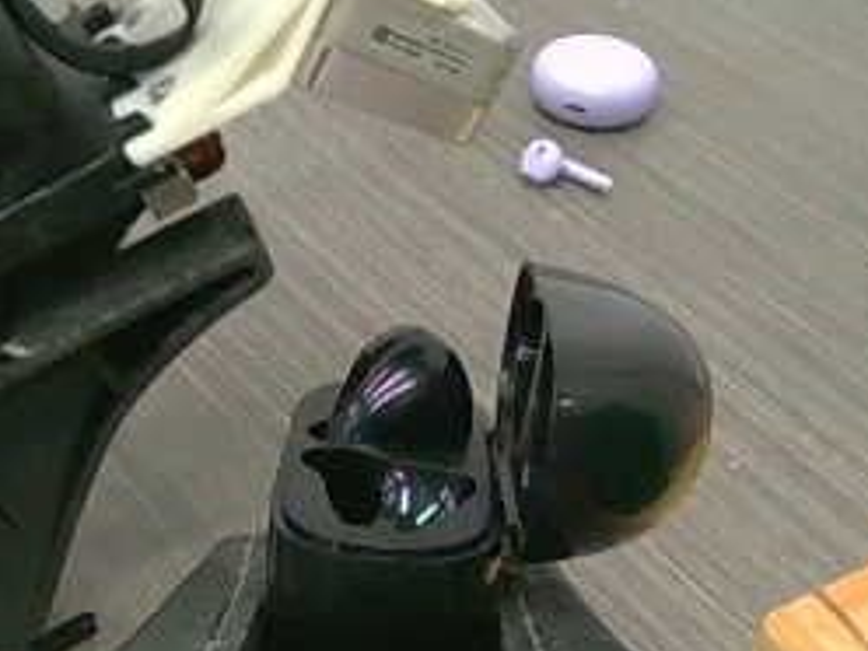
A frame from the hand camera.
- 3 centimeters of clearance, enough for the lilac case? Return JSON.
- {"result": false}
